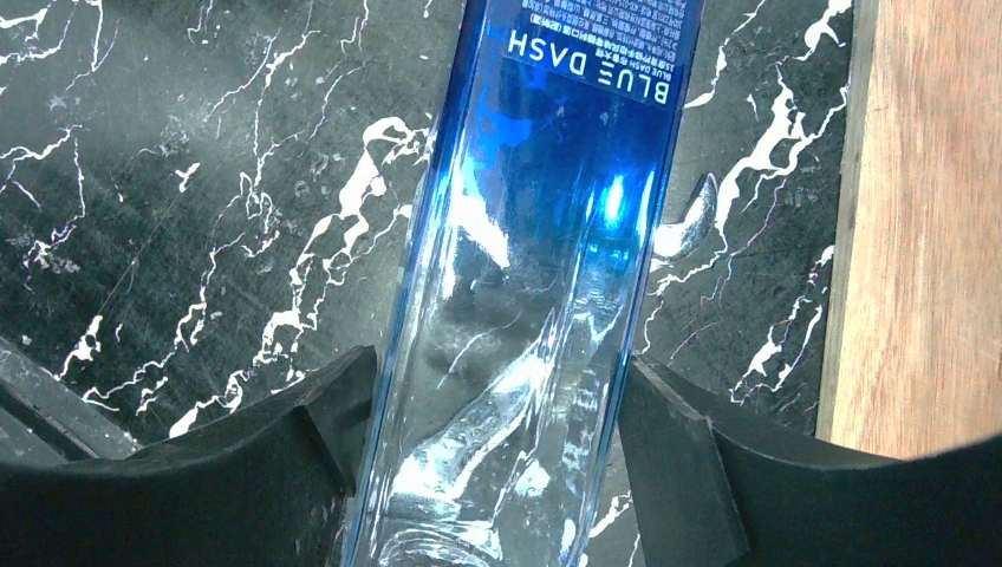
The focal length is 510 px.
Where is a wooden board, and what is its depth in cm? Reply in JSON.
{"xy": [912, 357], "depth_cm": 21.4}
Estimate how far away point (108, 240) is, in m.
0.248
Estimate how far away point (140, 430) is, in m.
0.264
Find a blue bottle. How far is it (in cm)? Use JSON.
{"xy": [537, 209], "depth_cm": 12.2}
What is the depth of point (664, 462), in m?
0.095
